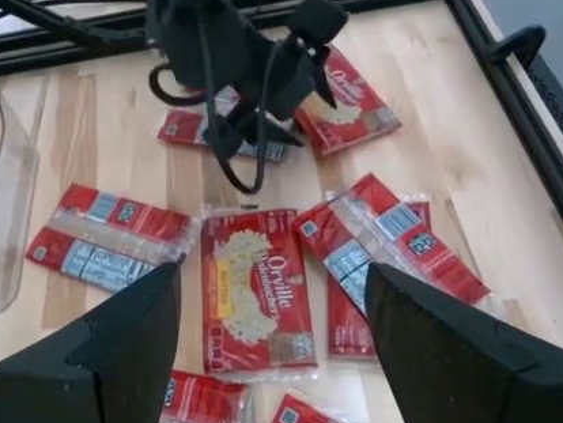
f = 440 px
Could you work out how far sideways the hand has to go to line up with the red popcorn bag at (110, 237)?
147 millimetres to the left.
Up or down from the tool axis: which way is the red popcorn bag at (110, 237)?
Down.
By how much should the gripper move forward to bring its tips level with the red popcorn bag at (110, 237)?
340 millimetres.
